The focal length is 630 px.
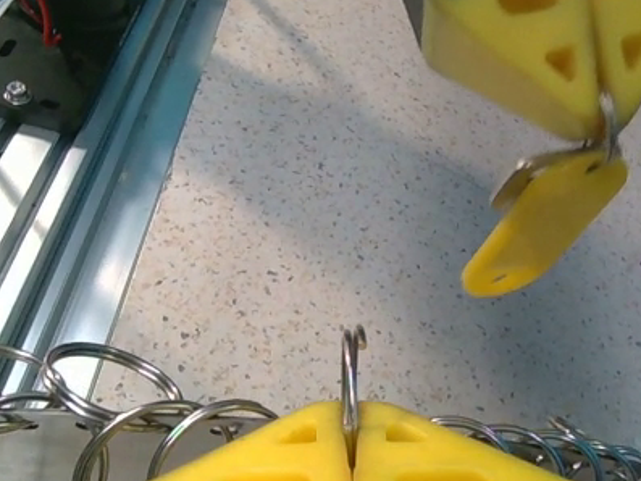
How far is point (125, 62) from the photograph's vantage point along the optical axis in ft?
1.324

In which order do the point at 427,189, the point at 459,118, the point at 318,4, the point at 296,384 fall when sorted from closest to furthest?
the point at 296,384 < the point at 427,189 < the point at 459,118 < the point at 318,4

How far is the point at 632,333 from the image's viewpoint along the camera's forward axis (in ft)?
1.257

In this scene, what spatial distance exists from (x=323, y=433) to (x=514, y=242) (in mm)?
66

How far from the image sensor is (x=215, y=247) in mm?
341

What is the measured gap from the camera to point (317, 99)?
428 millimetres

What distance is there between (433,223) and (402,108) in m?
0.100

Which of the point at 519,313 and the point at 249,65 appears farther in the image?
the point at 249,65

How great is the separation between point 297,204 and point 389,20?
22.0 centimetres

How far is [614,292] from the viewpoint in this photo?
0.399 meters

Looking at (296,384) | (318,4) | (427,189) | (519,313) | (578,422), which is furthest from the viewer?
(318,4)

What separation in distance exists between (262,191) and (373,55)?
0.169 metres

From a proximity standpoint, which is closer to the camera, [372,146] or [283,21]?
[372,146]

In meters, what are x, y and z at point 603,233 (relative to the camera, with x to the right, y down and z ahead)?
(0.195, -0.005, 0.428)

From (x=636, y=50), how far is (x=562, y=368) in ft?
0.939

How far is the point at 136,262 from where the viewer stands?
1.073 feet

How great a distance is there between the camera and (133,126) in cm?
38.8

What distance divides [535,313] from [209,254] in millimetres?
192

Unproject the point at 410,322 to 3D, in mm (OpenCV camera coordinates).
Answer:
(49, 44, 346)

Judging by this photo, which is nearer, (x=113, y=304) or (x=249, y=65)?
(x=113, y=304)

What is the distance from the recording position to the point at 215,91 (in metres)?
0.408

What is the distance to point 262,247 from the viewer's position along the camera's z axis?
13.73 inches

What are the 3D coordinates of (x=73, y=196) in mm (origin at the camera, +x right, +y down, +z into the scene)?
(-131, -24, 340)
